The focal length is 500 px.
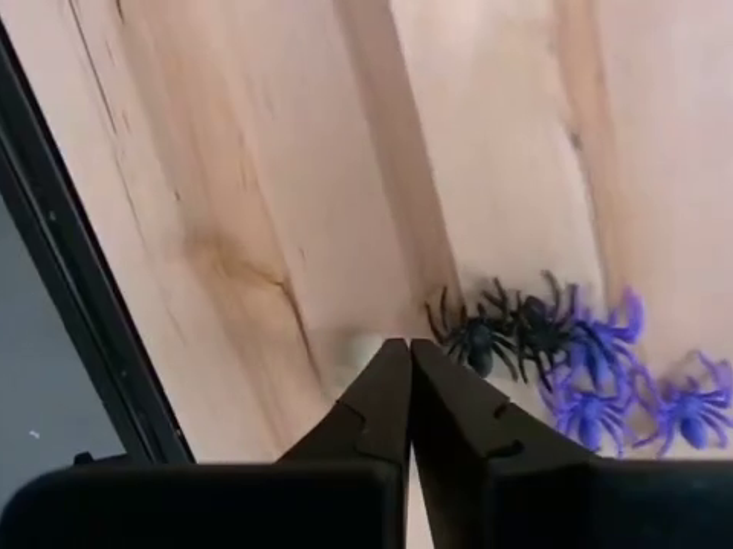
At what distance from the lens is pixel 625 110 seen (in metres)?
0.114

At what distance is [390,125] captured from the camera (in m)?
0.121

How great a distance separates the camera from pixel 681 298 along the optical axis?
0.409ft

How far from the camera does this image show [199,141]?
5.02 inches

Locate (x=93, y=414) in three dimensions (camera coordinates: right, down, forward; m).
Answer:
(-0.596, 0.305, 1.074)

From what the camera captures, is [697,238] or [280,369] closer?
[697,238]

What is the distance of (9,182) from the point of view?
0.135 meters

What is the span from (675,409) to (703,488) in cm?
11.7

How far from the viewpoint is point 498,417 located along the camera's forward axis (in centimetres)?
6.9

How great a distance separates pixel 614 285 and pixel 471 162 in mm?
49

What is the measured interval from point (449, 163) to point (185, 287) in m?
0.080

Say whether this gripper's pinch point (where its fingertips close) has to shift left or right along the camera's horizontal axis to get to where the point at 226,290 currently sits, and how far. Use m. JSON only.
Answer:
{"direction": "left", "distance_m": 0.050}

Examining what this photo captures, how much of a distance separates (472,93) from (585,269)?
0.052 meters

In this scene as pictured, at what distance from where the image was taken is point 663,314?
0.414 feet

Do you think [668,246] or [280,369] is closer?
[668,246]

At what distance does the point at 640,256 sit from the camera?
0.123 meters

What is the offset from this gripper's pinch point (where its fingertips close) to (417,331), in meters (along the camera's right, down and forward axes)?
(0.003, -0.003, 0.026)

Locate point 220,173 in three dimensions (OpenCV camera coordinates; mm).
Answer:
(-38, -27, 129)

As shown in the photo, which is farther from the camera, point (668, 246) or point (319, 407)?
point (319, 407)

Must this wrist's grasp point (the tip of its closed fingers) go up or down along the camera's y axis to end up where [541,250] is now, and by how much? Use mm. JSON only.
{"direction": "up", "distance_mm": 24}

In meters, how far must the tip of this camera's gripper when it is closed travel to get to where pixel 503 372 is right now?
0.037

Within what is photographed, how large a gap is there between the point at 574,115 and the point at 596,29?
0.019 meters

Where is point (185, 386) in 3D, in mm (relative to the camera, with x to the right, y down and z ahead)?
(-55, 34, 150)

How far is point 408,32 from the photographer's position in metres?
0.114

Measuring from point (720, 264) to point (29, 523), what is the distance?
14.2 cm
